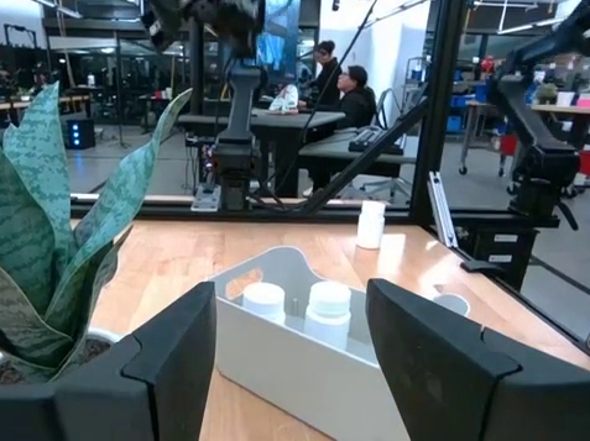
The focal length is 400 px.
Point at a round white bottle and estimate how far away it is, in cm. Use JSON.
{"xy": [327, 323], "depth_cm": 35.2}
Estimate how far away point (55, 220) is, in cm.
22.7
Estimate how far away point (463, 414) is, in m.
0.065
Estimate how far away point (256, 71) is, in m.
0.819
